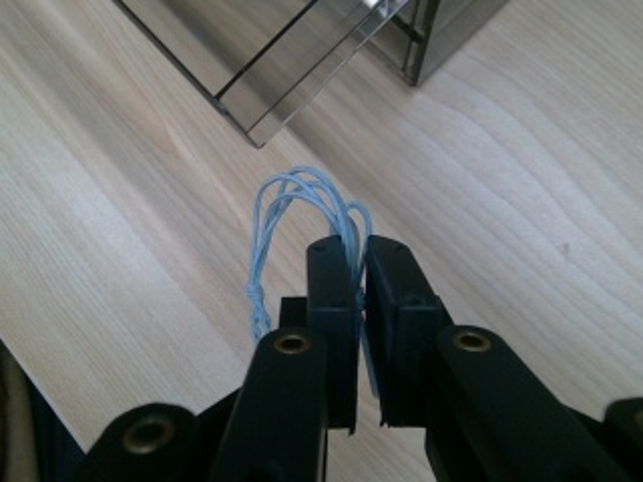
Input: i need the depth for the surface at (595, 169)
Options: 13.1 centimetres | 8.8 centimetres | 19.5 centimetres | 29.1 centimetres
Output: 19.5 centimetres
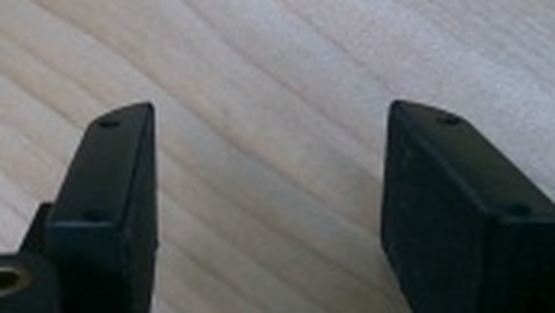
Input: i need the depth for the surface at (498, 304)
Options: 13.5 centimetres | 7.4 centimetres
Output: 7.4 centimetres
